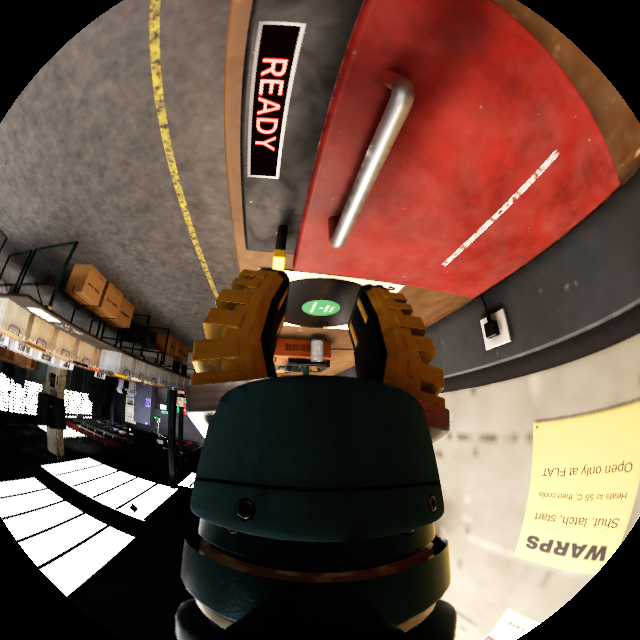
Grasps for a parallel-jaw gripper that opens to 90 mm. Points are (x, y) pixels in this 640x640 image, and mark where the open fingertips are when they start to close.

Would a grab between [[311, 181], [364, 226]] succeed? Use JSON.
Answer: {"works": true}

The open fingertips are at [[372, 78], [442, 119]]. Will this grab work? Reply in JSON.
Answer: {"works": false, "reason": "off_balance"}

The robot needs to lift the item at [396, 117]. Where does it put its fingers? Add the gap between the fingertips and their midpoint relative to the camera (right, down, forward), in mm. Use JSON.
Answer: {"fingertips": [[324, 152], [396, 162]], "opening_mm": 52, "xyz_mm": [29, -114, 128]}

